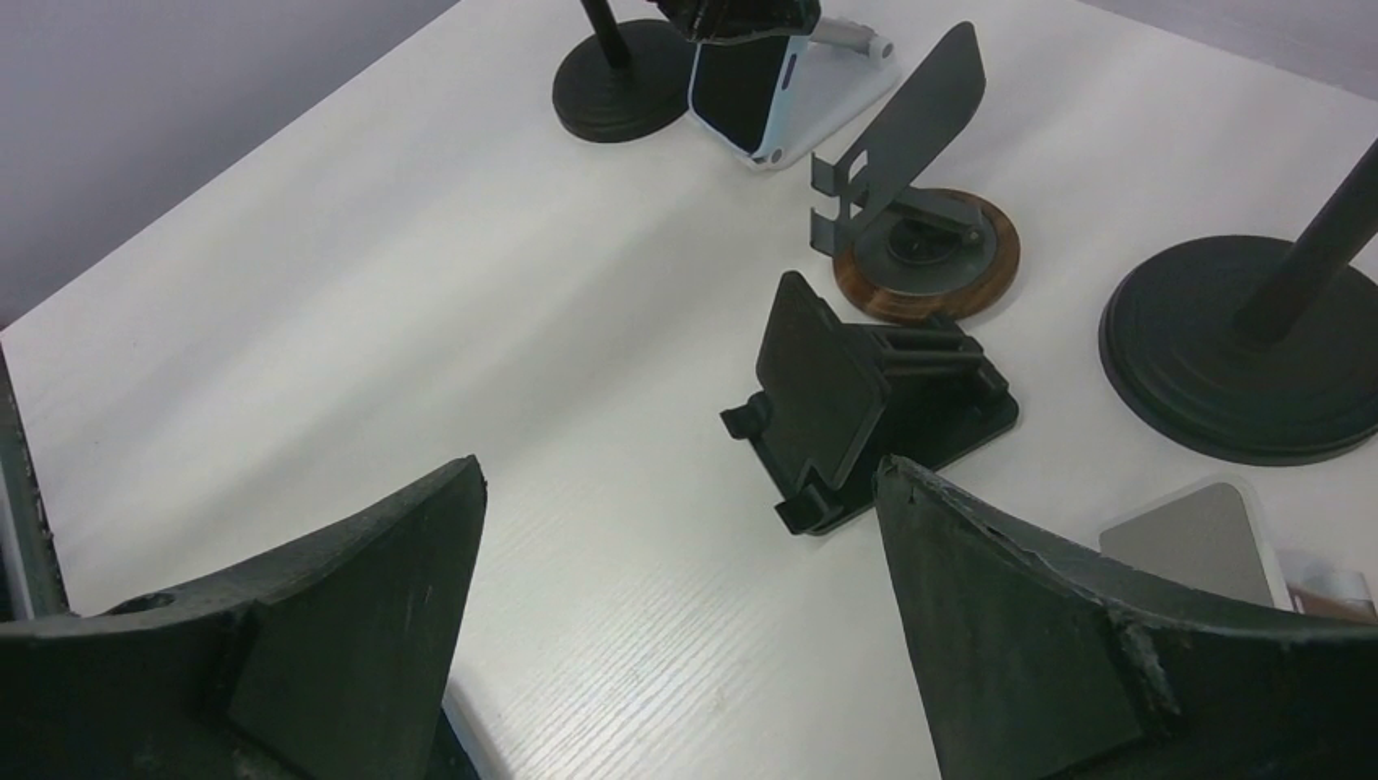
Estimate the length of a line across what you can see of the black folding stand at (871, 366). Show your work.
Actual span ≈ 10.8 cm
Edges: (745, 439), (948, 322)
Span in the image = √((948 − 745)² + (439 − 322)²) = 234 px
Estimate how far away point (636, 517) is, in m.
0.344
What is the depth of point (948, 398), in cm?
31.8
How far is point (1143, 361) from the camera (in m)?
0.311
